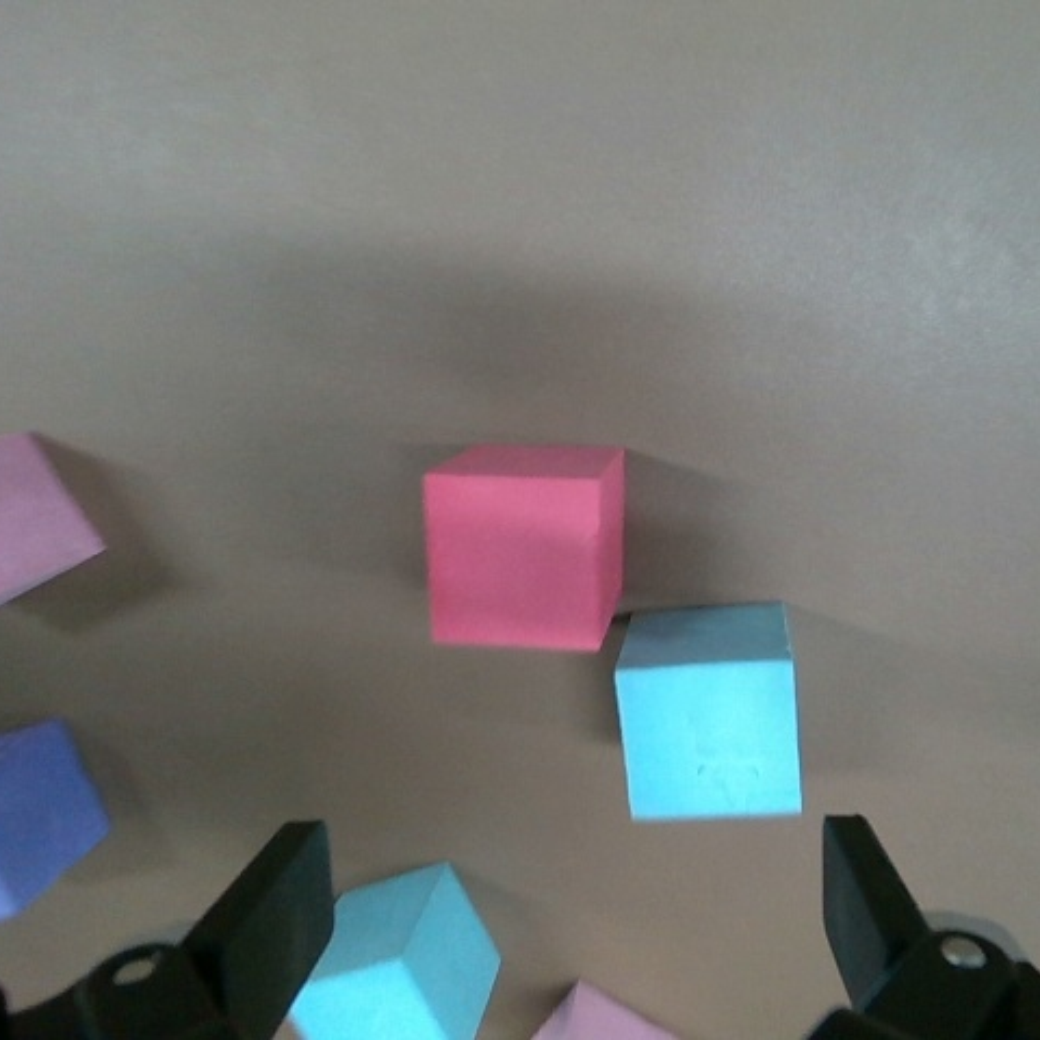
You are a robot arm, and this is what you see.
Input: Suppose a robot drags the purple block at (18, 813) a little to the left. Relative to the image, is that away from the centre or toward the centre?
A. away from the centre B. toward the centre
Output: A. away from the centre
Input: If the purple block at (18, 813) started tipping sideways toward the red block at (525, 521), which side of the purple block at (18, 813), left or right as the camera sees it, would need a brace?
A. left B. right
Output: B. right
Input: If you cut the photo vertically between the light blue block at (703, 672) and the red block at (525, 521), would the red block at (525, 521) be on the left-hand piece?
A. yes B. no
Output: A. yes
